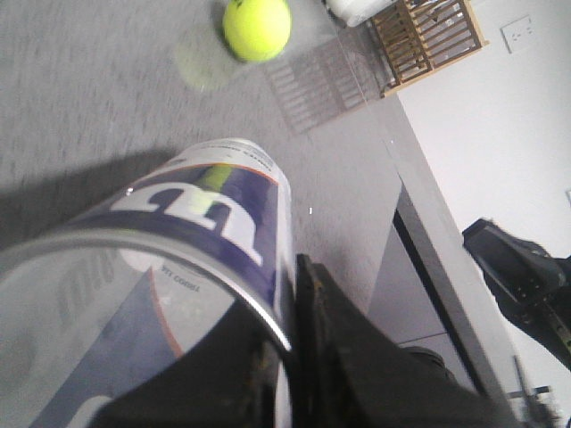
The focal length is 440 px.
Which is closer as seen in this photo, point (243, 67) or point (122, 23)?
point (122, 23)

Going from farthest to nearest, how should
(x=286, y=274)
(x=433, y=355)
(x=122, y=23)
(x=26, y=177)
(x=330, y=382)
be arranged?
(x=433, y=355), (x=122, y=23), (x=26, y=177), (x=286, y=274), (x=330, y=382)

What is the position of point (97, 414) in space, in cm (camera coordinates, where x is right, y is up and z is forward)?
(-2.4, -2.8, 5.6)

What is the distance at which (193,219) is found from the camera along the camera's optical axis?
10.4 cm

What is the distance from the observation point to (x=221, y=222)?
10.9cm

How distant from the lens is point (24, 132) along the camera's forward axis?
20.9 cm

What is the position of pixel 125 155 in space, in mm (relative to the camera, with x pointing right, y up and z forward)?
(-96, 23, 262)

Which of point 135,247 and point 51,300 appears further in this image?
point 51,300

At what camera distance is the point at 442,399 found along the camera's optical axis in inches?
2.41

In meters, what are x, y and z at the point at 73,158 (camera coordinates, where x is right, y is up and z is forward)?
(-0.110, 0.019, 0.229)

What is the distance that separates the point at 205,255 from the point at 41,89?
18.5 cm

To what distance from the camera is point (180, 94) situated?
33.4 cm

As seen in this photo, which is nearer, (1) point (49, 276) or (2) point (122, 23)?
(1) point (49, 276)

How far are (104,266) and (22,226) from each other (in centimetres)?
7.3

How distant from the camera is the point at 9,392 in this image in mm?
118

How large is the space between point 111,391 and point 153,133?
7.53 inches

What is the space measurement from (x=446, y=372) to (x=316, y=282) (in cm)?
47.8

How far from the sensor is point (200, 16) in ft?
1.328

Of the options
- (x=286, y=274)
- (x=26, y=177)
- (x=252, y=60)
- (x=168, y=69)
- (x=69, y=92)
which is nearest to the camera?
(x=286, y=274)

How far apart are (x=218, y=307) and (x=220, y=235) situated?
6.9cm

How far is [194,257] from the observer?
9.0 cm

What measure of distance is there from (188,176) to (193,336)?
59mm

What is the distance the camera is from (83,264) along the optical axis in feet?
0.444
